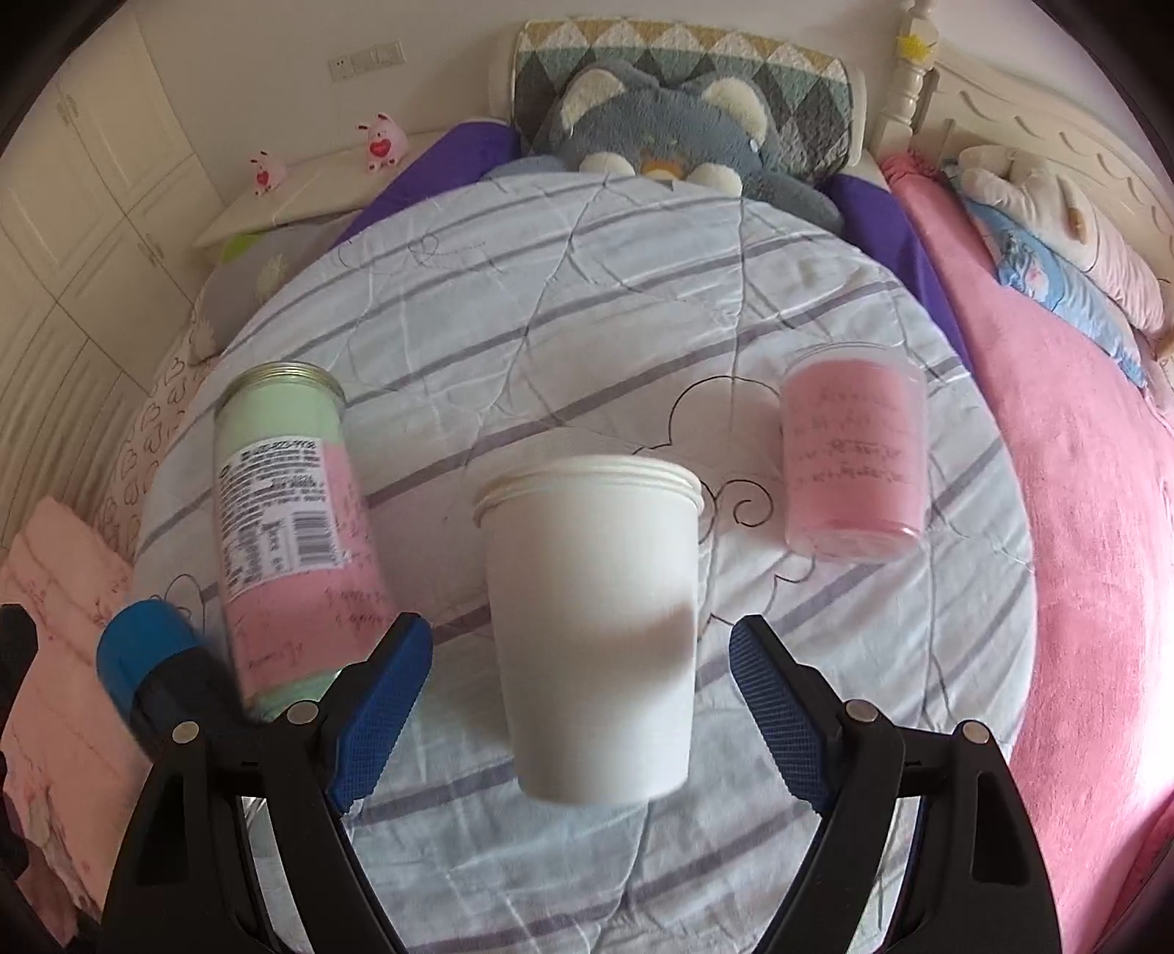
Question: If the white paper cup near <591, 630> and the small pink cup near <851, 461> got mixed up and traded places, where would the small pink cup near <851, 461> sit relative to the white paper cup near <591, 630> afterward, left or right?
Answer: Left.

Question: If one sentence says the small pink cup near <851, 461> is not left of centre and another says the small pink cup near <851, 461> is not right of centre, which sentence is wrong, the second or the first?
Answer: The second.

Question: Trimming the image upward from its lower edge, which of the white paper cup near <591, 630> or the small pink cup near <851, 461> is the last to be trimmed off?
Answer: The small pink cup.

Question: Flicking between left and right images of a stereo camera here, which would appear to jump less: the small pink cup near <851, 461> or the grey plush cat?
Answer: The grey plush cat.

Question: If a portrait-mode effect kept the foreground crisp and blurred the background, which of the grey plush cat or the small pink cup near <851, 461> would end up sharper?
Answer: The small pink cup.

